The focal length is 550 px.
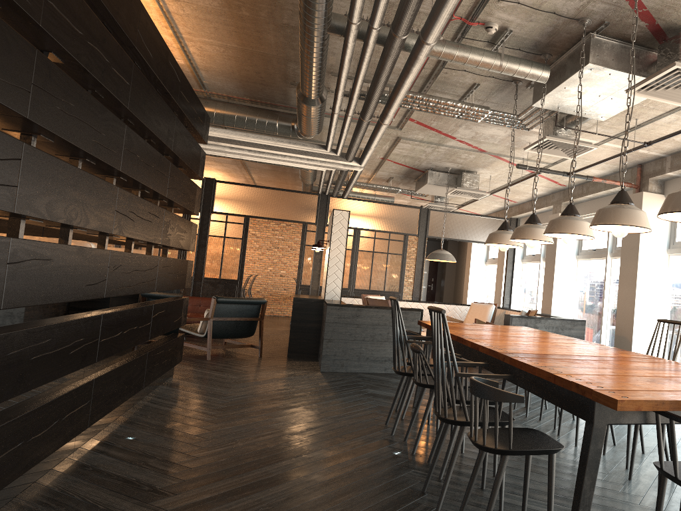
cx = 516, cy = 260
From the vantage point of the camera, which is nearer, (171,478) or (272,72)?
(171,478)

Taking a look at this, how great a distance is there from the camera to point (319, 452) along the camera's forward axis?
3605 millimetres

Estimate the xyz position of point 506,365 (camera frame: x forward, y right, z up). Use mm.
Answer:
(3191, -53, -603)

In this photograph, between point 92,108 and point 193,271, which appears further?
point 193,271

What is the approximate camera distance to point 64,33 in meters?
2.47

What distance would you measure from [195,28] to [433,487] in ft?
13.6

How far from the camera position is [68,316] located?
297 cm

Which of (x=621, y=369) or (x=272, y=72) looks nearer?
(x=621, y=369)

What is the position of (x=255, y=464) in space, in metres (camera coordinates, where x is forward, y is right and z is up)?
(3.28, -1.55, -1.21)

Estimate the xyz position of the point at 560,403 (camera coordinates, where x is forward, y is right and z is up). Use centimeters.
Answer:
(250, 21, -64)

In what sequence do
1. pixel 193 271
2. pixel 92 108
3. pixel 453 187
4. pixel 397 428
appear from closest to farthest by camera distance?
pixel 92 108, pixel 397 428, pixel 453 187, pixel 193 271

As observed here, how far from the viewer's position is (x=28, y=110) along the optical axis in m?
2.24

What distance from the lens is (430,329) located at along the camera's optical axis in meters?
4.90

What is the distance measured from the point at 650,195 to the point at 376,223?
574 cm

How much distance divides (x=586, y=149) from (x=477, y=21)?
7.11ft

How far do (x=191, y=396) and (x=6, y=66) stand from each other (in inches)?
140

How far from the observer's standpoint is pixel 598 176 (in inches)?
350

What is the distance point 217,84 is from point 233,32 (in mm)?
1587

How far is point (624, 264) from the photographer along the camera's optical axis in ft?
25.9

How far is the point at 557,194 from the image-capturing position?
10543 millimetres

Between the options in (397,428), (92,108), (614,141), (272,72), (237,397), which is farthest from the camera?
(614,141)

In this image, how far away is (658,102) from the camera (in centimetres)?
541

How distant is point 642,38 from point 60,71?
11.5 ft
